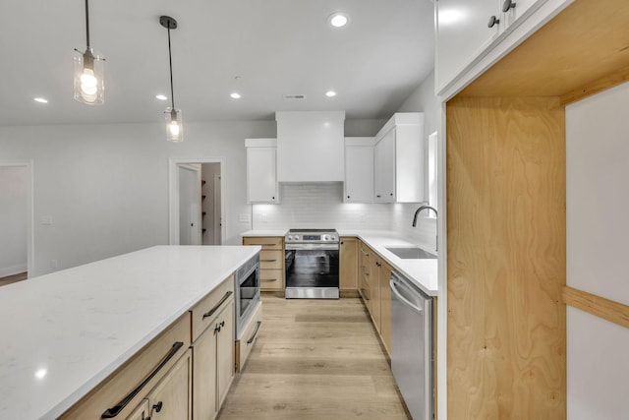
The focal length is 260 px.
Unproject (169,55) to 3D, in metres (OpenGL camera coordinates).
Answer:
(-1.26, 1.34, -2.23)

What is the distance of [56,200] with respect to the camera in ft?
14.3

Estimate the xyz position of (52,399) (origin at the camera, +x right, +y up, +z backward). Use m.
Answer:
(-0.54, -0.39, -0.53)

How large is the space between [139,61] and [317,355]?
3.18 m

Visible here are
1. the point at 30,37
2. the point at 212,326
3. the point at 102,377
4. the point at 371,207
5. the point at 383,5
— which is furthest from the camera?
the point at 371,207

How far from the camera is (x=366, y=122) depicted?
427 centimetres

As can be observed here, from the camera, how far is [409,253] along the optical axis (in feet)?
8.20

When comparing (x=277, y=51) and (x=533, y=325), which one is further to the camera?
(x=277, y=51)

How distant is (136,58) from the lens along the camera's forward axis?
240cm

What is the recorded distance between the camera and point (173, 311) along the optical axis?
97 centimetres

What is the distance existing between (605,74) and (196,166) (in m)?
5.60

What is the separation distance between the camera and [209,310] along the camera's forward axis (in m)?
1.35

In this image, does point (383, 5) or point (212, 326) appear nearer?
point (212, 326)

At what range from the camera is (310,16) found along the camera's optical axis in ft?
6.09

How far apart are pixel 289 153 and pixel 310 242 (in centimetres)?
134

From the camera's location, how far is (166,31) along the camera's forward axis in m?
2.03

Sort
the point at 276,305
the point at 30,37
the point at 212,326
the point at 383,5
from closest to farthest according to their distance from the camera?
the point at 212,326 → the point at 383,5 → the point at 30,37 → the point at 276,305

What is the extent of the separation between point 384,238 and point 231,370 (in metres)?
2.24

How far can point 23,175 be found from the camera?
566cm

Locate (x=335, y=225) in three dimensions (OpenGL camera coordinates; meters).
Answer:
(0.35, -0.26, -4.23)

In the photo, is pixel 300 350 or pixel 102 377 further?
pixel 300 350

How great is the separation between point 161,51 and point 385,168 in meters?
2.62

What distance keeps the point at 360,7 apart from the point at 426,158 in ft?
5.34
